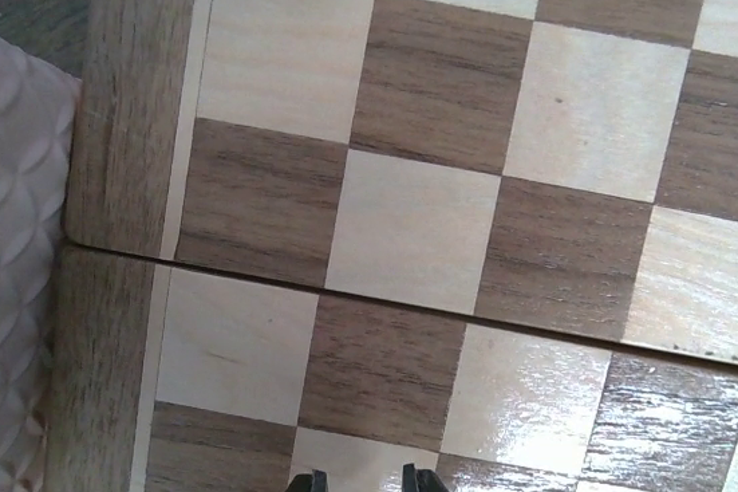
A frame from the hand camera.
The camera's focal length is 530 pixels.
* **sensor-to-light square at (600, 93) distance (cm):** 10
* **width of the light square at (600, 93) (cm):** 3
